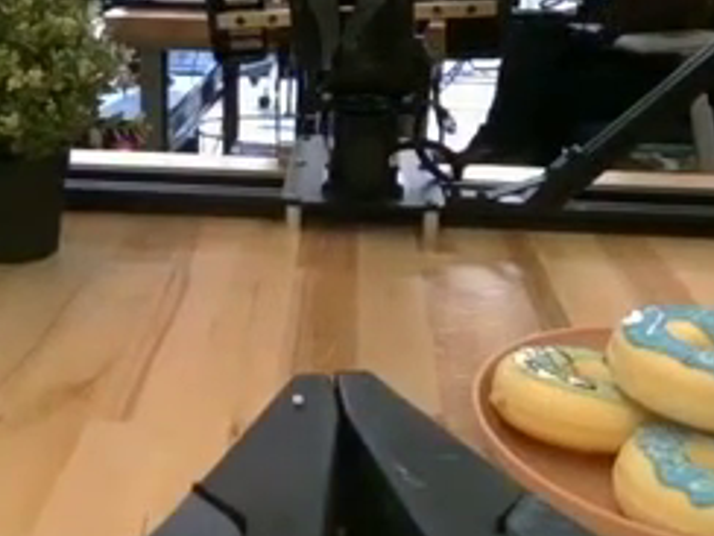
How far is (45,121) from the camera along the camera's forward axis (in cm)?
57.3

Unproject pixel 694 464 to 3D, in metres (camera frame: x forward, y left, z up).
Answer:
(0.382, -0.128, -0.075)

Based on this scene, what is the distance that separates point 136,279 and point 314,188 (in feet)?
0.608

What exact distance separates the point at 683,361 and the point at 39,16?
41.8cm

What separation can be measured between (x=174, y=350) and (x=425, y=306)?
0.547 feet

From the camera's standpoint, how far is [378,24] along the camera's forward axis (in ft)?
1.844

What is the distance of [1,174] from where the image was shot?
0.603 metres

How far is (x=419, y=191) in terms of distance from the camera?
0.763 meters

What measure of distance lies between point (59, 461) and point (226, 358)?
0.129m

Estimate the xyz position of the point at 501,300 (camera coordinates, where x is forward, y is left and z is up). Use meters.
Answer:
(0.625, -0.090, -0.021)

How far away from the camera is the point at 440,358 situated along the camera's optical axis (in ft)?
1.787

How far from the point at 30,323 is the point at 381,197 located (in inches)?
11.92

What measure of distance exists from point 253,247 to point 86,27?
0.648 ft

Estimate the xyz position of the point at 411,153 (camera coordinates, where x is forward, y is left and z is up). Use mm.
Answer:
(789, -41, 94)

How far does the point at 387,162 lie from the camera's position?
2.448 feet

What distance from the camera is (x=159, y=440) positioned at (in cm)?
44.6

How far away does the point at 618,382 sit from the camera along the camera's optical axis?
425 mm

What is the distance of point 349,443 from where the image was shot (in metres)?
0.088
